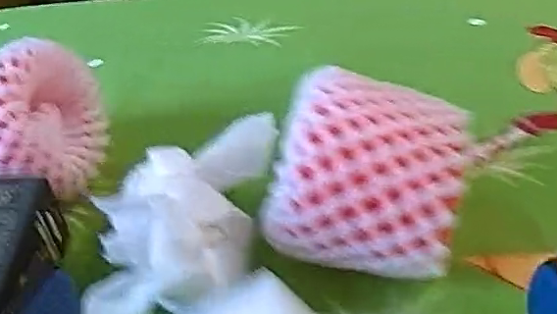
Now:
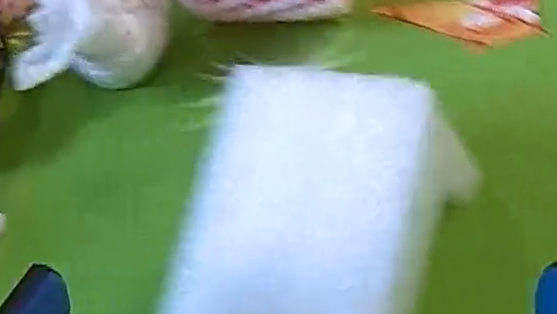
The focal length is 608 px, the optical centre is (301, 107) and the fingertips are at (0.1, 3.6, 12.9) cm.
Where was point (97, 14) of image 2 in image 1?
[179, 263]
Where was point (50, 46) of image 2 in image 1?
[125, 284]
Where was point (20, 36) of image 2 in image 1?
[80, 217]
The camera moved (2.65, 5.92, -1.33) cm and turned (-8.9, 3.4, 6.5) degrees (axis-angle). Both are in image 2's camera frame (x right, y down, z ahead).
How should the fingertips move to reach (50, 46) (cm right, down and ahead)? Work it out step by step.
Match in image 1: (125, 284)
Lens distortion: too large to triangulate
Depth ≈ 20.7 cm
Right of the camera ≈ -9.1 cm
Down from the camera ≈ -2.2 cm
From the fingertips = (right, down, depth) − fingertips = (-9.1, -2.2, 20.7) − (0.1, 3.6, 12.9) = (-9.2, -5.8, 7.8) cm
Is that point where the fingertips would close? no
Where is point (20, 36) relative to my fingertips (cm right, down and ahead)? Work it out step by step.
Match in image 1: (80, 217)
Lens distortion: too large to triangulate
Depth ≈ 29.0 cm
Right of the camera ≈ -14.6 cm
Down from the camera ≈ -3.7 cm
From the fingertips = (right, down, depth) − fingertips = (-14.6, -3.7, 29.0) − (0.1, 3.6, 12.9) = (-14.7, -7.3, 16.1) cm
Is that point where the fingertips would close? no
